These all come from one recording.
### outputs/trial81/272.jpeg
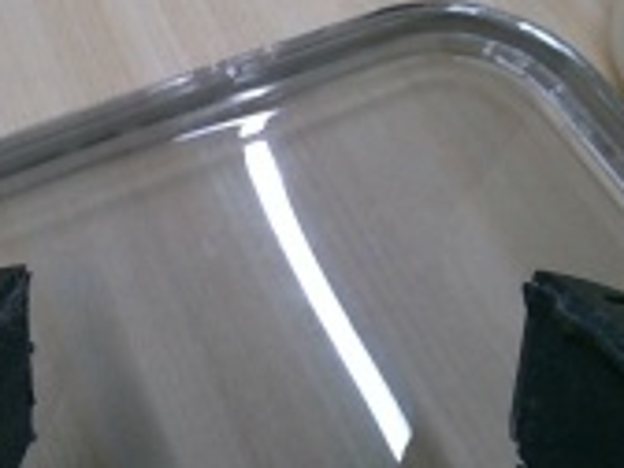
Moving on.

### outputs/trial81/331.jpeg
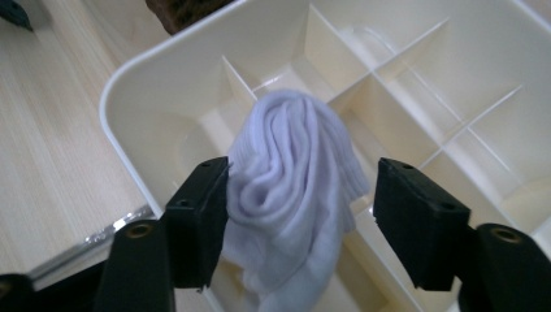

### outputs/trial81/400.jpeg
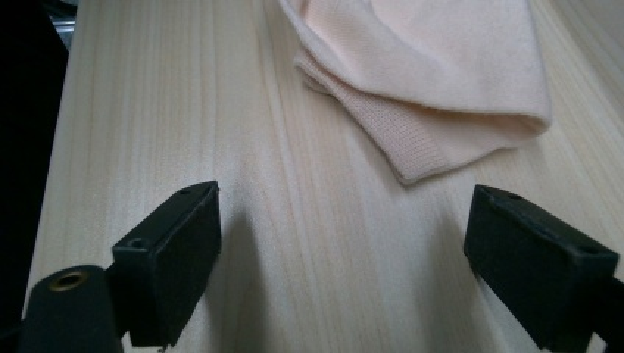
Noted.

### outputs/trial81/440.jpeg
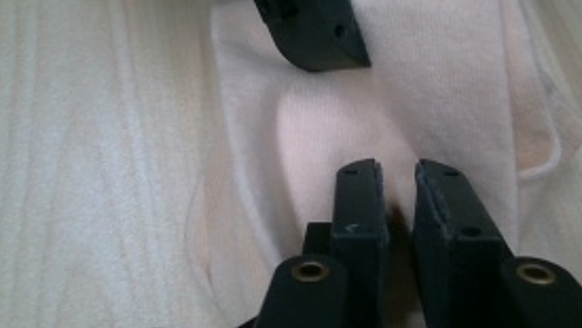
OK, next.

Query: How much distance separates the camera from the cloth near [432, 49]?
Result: approx. 8.0 centimeters
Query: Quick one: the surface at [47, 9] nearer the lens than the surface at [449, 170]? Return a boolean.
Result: false
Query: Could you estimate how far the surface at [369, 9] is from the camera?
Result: approx. 8.5 centimeters
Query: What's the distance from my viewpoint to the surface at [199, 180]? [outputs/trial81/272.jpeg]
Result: approx. 13.9 centimeters
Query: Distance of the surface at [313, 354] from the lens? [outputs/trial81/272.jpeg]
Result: approx. 12.6 centimeters
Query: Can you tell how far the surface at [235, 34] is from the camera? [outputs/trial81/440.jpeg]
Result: approx. 12.7 centimeters
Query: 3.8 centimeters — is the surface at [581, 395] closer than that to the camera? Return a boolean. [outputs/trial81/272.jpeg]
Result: false
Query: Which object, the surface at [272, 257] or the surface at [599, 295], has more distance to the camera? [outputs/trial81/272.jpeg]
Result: the surface at [272, 257]
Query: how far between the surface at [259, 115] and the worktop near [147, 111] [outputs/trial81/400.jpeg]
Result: approx. 4.4 centimeters
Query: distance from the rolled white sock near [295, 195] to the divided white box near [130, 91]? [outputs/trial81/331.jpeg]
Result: approx. 9.1 centimeters
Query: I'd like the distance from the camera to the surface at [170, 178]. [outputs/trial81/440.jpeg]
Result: approx. 12.6 centimeters
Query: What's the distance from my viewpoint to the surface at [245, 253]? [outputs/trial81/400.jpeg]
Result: approx. 10.2 centimeters
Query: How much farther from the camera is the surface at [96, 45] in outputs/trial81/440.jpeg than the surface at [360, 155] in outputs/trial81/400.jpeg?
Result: 2.6 centimeters
